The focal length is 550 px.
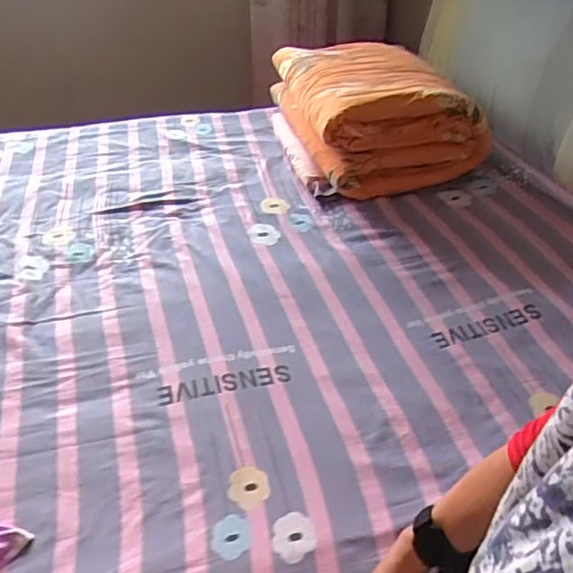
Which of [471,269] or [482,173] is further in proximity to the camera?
[482,173]

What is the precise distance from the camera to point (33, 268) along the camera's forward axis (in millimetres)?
1282

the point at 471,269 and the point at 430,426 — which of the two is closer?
the point at 430,426

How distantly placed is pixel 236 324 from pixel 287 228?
1.128 ft

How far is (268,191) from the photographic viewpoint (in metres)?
1.540

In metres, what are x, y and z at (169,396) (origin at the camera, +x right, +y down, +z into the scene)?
(-0.221, 0.209, 1.049)

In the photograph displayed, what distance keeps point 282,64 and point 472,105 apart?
629 mm

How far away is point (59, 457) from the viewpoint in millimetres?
945

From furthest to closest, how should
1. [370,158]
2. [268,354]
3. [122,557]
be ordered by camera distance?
[370,158] > [268,354] > [122,557]

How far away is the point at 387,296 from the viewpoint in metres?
1.253

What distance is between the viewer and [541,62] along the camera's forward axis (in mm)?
1422

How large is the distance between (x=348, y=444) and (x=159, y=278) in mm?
576

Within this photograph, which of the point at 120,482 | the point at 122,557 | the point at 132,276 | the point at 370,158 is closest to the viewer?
the point at 122,557

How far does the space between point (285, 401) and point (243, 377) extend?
0.100 meters

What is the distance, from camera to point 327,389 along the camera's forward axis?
1072mm

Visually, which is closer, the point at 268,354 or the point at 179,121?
the point at 268,354

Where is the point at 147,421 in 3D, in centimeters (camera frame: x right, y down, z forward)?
(-25.2, 24.5, 100.6)

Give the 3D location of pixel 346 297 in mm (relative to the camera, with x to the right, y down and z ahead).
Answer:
(135, 25, 1253)

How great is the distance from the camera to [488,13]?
1.343m

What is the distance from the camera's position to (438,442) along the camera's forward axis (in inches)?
38.37

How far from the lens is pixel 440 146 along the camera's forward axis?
57.59 inches

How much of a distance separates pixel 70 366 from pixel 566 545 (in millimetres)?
1004

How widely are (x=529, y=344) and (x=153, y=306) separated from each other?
2.610ft
